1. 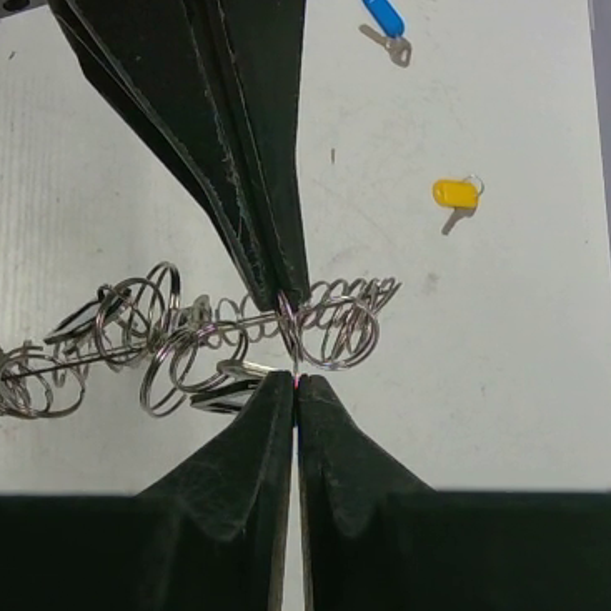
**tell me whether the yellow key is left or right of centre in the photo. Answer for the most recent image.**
Right.

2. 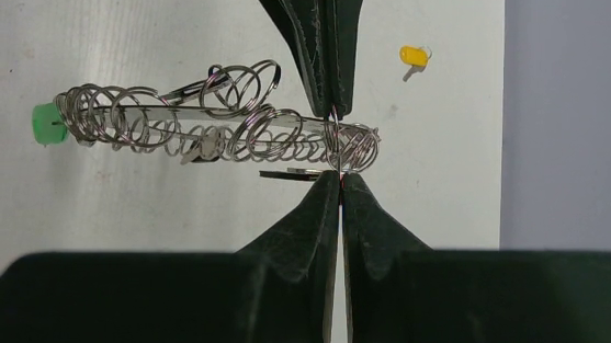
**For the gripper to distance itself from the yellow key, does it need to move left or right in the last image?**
Left.

